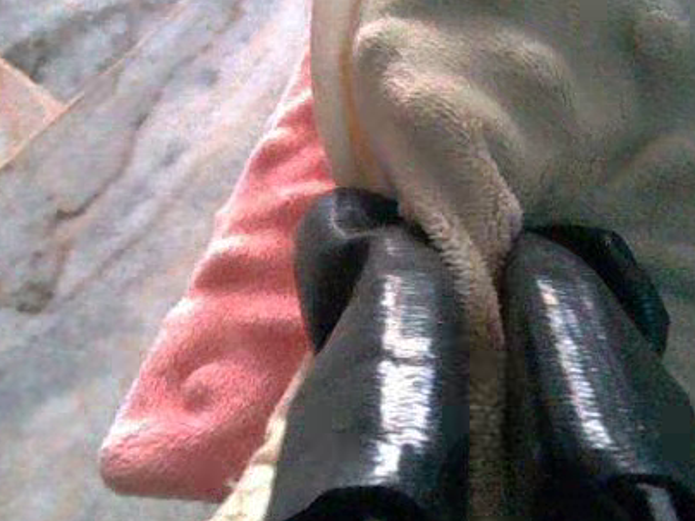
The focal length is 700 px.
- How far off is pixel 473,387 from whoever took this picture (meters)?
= 0.074
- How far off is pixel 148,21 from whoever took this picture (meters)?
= 0.477
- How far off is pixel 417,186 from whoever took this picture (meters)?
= 0.087
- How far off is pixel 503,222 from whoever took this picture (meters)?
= 0.084
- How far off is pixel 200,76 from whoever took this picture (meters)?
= 0.472
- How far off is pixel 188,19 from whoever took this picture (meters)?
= 0.480
